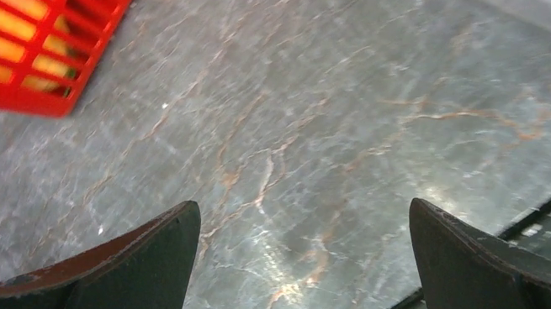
Input: Can you tell me which way the gripper should slide sideways to avoid the basket at pixel (35, 12)? Return JSON.
Output: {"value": "right"}
Input: With a forward move of 20cm, do the fingertips end up beyond where they'd be level with the basket at pixel (35, 12)? Return JSON.
Output: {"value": true}
